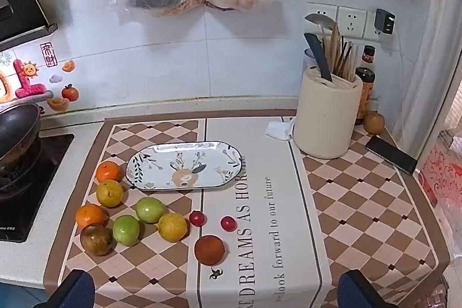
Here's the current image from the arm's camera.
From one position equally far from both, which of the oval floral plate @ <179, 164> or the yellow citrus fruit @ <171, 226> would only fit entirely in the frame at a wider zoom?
The oval floral plate.
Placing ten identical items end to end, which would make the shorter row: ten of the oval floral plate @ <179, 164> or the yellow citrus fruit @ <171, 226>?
The yellow citrus fruit.
